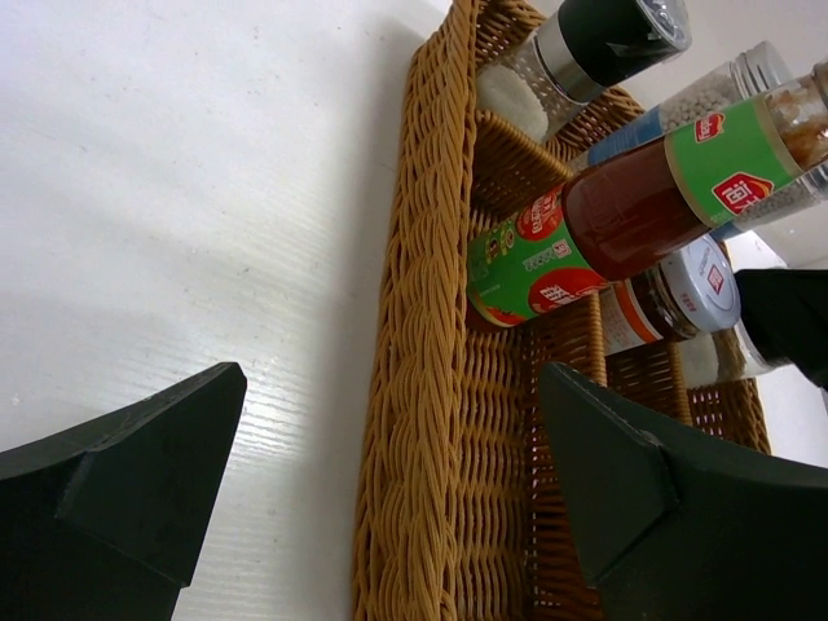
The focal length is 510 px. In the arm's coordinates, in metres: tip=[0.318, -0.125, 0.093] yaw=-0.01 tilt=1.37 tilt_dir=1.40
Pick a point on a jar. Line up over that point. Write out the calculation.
Jar: at (593, 44)
Spot straight below the gripper: (274, 424)
Gap right in the image ≈ 0.091 m
Gap up in the image ≈ 0.175 m
Image right, in the arm's axes = (cos(yaw), sin(yaw)) = (cos(-0.01), sin(-0.01)) = (1.000, -0.010)
Image up, in the arm's axes = (-sin(yaw), cos(yaw)) = (0.010, 1.000)
Move = gap right × image right + gap up × image up = 0.091 × (1.000, -0.010) + 0.175 × (0.010, 1.000) = (0.093, 0.174) m
Target = tip + move = (0.318, -0.125) + (0.093, 0.174) = (0.411, 0.049) m
Distance to move = √(0.093² + 0.174²) = 0.197 m
Lined up before the move (within 0.02 m)? 0.197 ≥ 0.02, so no
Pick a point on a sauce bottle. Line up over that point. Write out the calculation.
Sauce bottle: at (637, 207)
Spot straight below the gripper: (274, 424)
Gap right in the image ≈ 0.087 m
Gap up in the image ≈ 0.073 m
Image right, in the arm's axes = (cos(yaw), sin(yaw)) = (cos(-0.01), sin(-0.01)) = (1.000, -0.010)
Image up, in the arm's axes = (-sin(yaw), cos(yaw)) = (0.010, 1.000)
Move = gap right × image right + gap up × image up = 0.087 × (1.000, -0.010) + 0.073 × (0.010, 1.000) = (0.088, 0.072) m
Target = tip + move = (0.318, -0.125) + (0.088, 0.072) = (0.406, -0.053) m
Distance to move = √(0.088² + 0.072²) = 0.114 m
Lined up before the move (within 0.02 m)? 0.114 ≥ 0.02, so no
